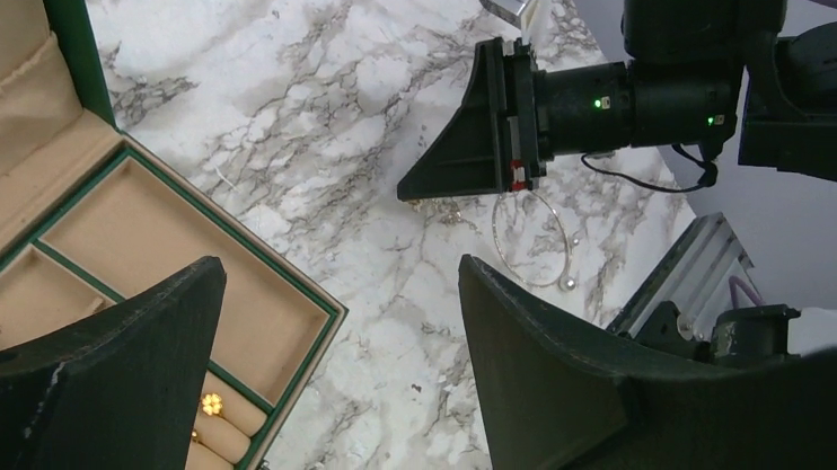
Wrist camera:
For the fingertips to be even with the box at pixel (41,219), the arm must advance 6.7 centimeters.
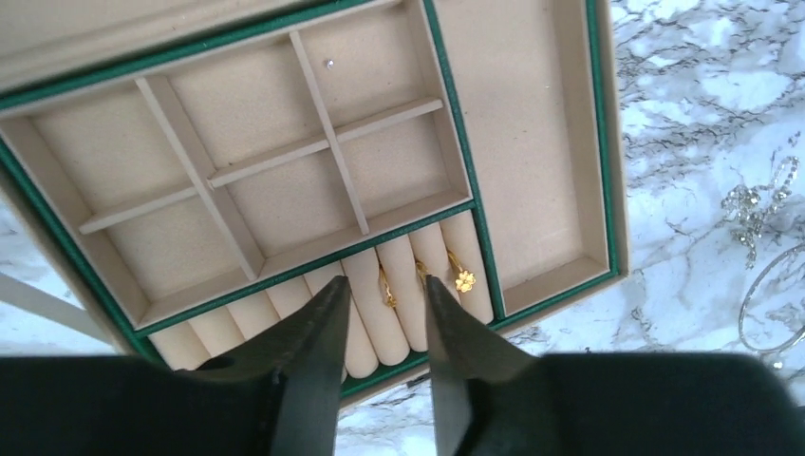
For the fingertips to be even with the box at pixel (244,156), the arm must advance 4.5 centimeters.
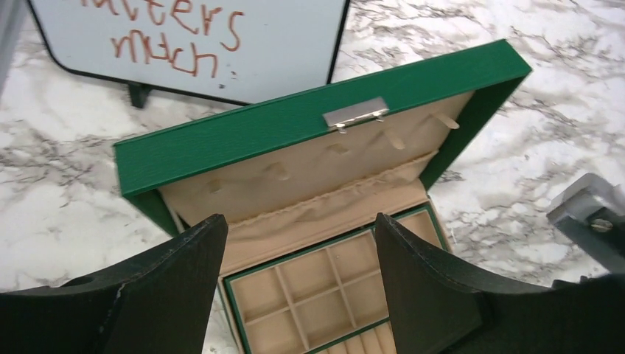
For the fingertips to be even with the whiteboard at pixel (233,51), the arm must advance 22.7 centimeters.
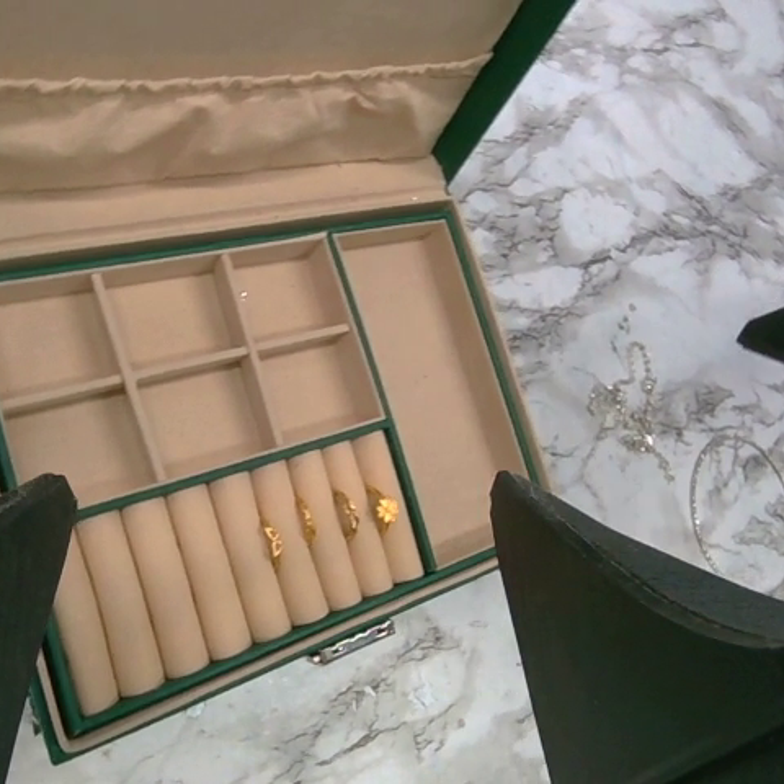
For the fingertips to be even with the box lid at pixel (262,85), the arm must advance 16.3 centimeters.
